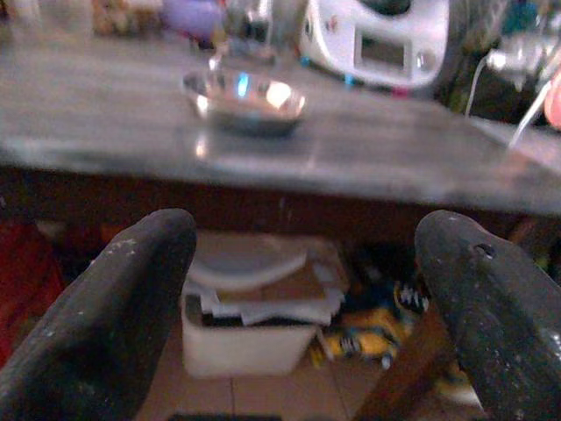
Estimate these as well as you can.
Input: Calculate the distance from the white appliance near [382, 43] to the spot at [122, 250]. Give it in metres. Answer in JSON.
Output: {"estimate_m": 0.716}
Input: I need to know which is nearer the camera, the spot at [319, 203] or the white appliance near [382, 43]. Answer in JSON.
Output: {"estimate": "spot at [319, 203]"}
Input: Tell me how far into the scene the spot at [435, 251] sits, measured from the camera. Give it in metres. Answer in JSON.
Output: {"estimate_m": 0.090}
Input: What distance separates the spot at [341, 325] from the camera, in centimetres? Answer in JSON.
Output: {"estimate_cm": 88.7}
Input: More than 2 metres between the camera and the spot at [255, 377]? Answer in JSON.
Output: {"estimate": false}
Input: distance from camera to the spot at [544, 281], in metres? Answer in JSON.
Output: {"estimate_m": 0.066}
